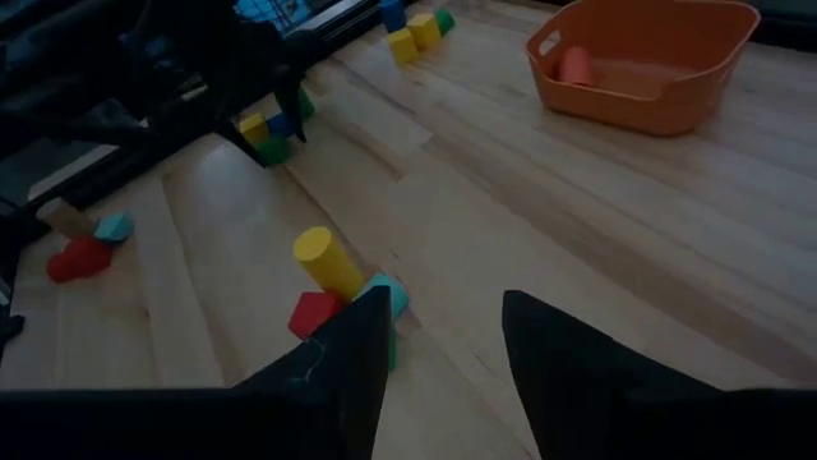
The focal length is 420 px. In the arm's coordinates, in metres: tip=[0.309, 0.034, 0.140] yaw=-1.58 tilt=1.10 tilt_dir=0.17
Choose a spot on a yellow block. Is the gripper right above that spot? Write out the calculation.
Yellow block: pixel (322, 256)
Going straight down, the gripper lands at: (530, 447)
Error right in the picture ≈ -0.111 m
Error up in the picture ≈ 0.114 m
Picture right, in the arm's axes = (cos(yaw), sin(yaw)) = (cos(-1.58), sin(-1.58)) = (-0.009, -1.000)
Picture up, in the arm's axes = (-sin(yaw), cos(yaw)) = (1.000, -0.009)
Move = error right × picture right + error up × picture up = -0.111 × (-0.009, -1.000) + 0.114 × (1.000, -0.009) = (0.115, 0.110) m
Goal = tip + move = (0.309, 0.034) + (0.115, 0.110) = (0.424, 0.144) m
Length of the move = √(0.115² + 0.110²) = 0.159 m
Lined up (within 0.02 m)? 0.159 ≥ 0.02, so no
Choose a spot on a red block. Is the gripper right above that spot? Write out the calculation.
Red block: pixel (319, 306)
Going straight down, the gripper lands at: (530, 447)
Error right in the picture ≈ -0.124 m
Error up in the picture ≈ 0.093 m
Picture right, in the arm's axes = (cos(yaw), sin(yaw)) = (cos(-1.58), sin(-1.58)) = (-0.009, -1.000)
Picture up, in the arm's axes = (-sin(yaw), cos(yaw)) = (1.000, -0.009)
Move = error right × picture right + error up × picture up = -0.124 × (-0.009, -1.000) + 0.093 × (1.000, -0.009) = (0.094, 0.123) m
Goal = tip + move = (0.309, 0.034) + (0.094, 0.123) = (0.403, 0.157) m
Length of the move = √(0.094² + 0.123²) = 0.155 m
Lined up (within 0.02 m)? 0.155 ≥ 0.02, so no
